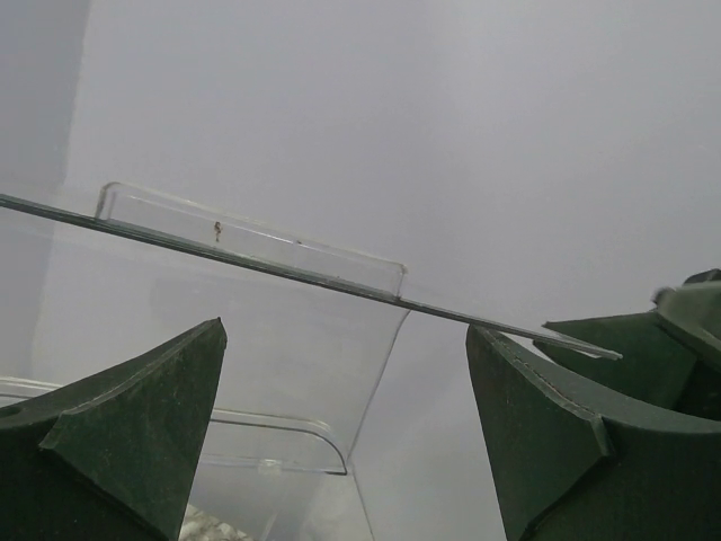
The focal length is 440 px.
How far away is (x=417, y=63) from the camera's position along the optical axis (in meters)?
0.44

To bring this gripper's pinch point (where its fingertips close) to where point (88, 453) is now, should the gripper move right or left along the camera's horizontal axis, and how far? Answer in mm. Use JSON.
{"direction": "left", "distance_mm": 41}

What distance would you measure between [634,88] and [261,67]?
37.1 cm

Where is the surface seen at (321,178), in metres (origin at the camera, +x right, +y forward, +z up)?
(-0.047, 0.492, 0.109)

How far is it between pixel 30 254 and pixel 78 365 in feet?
0.55

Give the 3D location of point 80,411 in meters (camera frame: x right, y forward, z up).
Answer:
(-0.049, 0.075, -0.023)

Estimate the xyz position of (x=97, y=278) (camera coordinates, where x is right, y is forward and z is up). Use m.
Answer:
(-0.352, 0.578, -0.004)

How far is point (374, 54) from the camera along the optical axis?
44.9cm

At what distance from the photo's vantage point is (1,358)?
1.894 feet

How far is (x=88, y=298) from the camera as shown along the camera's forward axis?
0.59 meters

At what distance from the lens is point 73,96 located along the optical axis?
0.52 meters

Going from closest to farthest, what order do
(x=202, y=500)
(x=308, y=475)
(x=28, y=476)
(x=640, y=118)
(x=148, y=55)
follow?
(x=28, y=476) < (x=308, y=475) < (x=640, y=118) < (x=148, y=55) < (x=202, y=500)

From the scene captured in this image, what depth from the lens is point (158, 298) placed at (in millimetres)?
569

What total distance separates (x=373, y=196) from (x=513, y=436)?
1.311ft

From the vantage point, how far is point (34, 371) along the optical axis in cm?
63.4

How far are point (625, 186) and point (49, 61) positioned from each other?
0.62 m

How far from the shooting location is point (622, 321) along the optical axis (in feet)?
0.73

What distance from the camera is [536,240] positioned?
17.86 inches

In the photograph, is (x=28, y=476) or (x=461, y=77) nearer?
(x=28, y=476)

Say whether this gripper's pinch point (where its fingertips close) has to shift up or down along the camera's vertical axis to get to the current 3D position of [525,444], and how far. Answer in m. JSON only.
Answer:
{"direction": "down", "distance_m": 0.018}

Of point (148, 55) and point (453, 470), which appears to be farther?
point (453, 470)

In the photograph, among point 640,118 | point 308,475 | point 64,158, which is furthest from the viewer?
point 64,158

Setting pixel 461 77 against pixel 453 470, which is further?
pixel 453 470

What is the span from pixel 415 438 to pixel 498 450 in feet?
1.52

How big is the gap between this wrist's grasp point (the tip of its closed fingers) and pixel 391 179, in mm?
349

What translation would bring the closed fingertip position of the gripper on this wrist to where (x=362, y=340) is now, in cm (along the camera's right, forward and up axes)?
(0.4, 38.7, -6.0)

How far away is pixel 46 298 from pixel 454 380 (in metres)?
0.56
